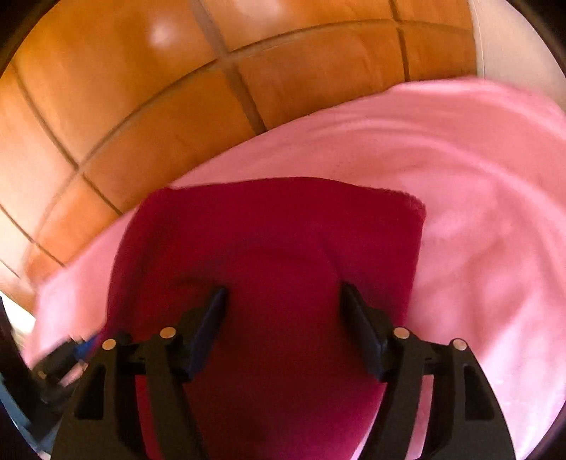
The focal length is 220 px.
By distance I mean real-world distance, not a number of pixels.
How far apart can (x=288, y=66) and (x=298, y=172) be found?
0.251 metres

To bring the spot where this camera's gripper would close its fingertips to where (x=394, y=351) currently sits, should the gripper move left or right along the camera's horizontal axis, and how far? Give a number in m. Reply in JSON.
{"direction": "right", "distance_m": 0.043}

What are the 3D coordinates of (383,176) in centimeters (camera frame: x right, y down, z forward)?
(11.3, -6.9, 21.8)

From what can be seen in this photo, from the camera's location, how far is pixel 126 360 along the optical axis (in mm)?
61

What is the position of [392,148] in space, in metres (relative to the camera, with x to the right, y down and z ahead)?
(0.144, -0.117, 0.241)

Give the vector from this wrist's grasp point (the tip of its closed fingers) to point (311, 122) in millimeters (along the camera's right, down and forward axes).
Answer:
(51, -238, 210)

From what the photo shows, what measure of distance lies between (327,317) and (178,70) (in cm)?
42.8

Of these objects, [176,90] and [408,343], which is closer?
[408,343]

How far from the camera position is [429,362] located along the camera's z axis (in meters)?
0.061

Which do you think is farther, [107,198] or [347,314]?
[107,198]

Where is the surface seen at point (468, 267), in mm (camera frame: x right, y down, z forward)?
(133, 20, 112)

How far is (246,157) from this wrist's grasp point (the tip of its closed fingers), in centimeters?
26.6

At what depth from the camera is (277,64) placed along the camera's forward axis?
315 mm

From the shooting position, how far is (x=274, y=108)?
38.8cm

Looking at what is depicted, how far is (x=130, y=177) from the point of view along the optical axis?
0.390m

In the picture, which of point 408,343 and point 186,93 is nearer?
point 408,343

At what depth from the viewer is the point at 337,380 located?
0.294 ft

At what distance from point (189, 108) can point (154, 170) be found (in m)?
0.157

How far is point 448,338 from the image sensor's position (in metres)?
0.094

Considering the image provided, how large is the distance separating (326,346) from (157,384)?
8.2 centimetres

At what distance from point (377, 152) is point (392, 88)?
264mm

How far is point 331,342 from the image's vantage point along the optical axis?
103 mm

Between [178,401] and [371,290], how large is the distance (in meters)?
0.112

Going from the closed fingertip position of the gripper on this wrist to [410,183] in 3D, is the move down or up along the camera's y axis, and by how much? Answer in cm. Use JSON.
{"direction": "up", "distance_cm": 9.4}

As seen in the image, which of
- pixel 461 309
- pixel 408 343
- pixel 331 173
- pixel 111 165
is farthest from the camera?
pixel 111 165

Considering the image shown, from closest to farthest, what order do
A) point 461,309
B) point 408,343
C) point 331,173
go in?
point 408,343
point 461,309
point 331,173

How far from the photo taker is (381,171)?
0.224 metres
